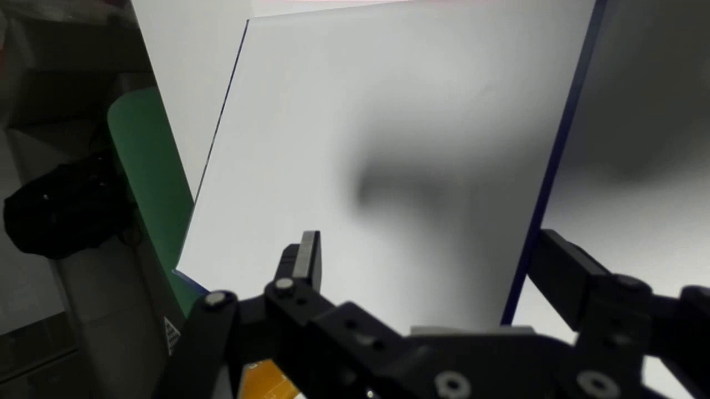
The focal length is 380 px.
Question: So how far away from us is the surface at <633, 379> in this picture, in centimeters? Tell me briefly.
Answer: The depth of the surface at <633, 379> is 6.9 cm.

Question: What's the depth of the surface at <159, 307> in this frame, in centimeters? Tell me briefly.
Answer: The distance from the camera to the surface at <159, 307> is 171.0 cm.

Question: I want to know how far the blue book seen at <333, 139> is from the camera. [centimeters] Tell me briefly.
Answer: The range from the camera to the blue book seen at <333, 139> is 21.4 cm.

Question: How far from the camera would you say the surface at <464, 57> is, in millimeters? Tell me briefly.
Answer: The distance from the camera to the surface at <464, 57> is 175 mm.

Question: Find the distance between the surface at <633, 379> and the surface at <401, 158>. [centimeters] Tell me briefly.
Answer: Measured in 3D, the distance from the surface at <633, 379> to the surface at <401, 158> is 13.2 cm.

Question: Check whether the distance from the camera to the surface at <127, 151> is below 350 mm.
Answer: No

